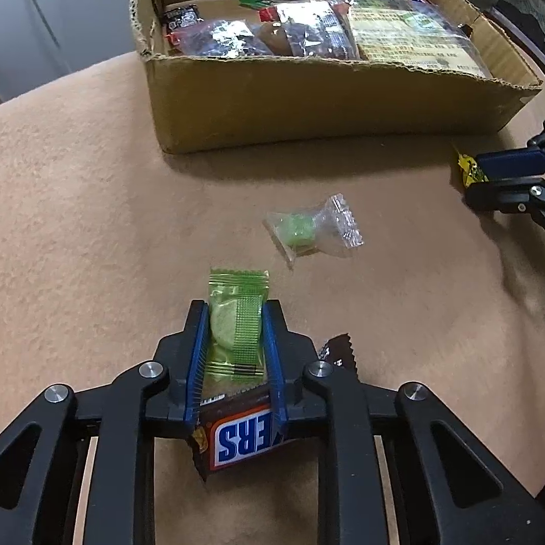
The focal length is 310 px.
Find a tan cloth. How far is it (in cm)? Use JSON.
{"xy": [38, 250], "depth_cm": 12.7}
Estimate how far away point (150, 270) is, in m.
0.127
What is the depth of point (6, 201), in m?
0.136
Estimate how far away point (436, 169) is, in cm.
15.7
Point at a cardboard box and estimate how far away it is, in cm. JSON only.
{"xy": [205, 102], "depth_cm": 11.3}
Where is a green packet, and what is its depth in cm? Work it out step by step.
Position in the image: (240, 294)
Edges: (234, 377), (239, 270)
Size in pixels = √((239 - 234)² + (377 - 270)²) = 107 px
Physical size ≈ 4.3 cm
Depth = focal length · physical size / size in pixels = 310 · 4.3 / 107 = 12.5 cm
